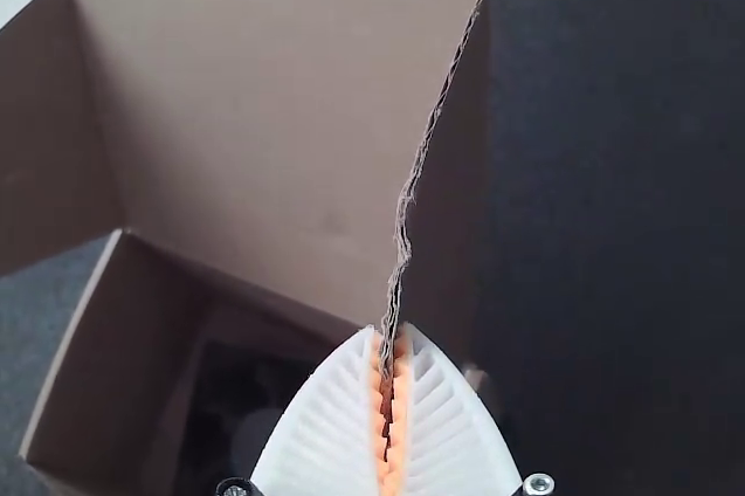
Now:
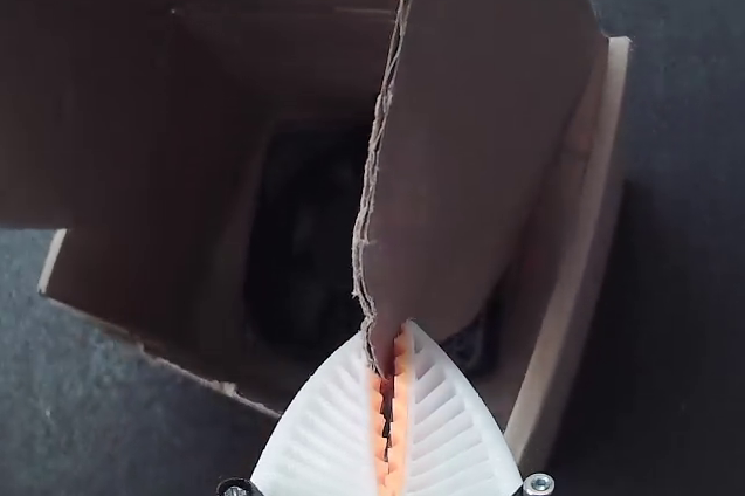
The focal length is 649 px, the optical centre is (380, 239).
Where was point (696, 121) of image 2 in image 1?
[556, 377]
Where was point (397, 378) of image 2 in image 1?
moved
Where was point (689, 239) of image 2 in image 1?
hidden
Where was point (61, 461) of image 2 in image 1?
out of view
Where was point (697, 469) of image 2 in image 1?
out of view
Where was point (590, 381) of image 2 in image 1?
out of view
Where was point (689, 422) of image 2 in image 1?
out of view
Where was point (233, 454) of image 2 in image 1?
out of view
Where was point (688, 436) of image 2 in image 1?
out of view
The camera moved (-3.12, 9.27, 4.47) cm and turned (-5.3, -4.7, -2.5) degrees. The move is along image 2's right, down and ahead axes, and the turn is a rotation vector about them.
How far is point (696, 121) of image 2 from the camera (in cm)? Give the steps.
Same point in image 1: (556, 377)
Lens distortion: too large to triangulate
Depth ≈ 24.0 cm
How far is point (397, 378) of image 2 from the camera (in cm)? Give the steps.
Same point in image 1: it moved, so can't triangulate
Depth ≈ 13.3 cm
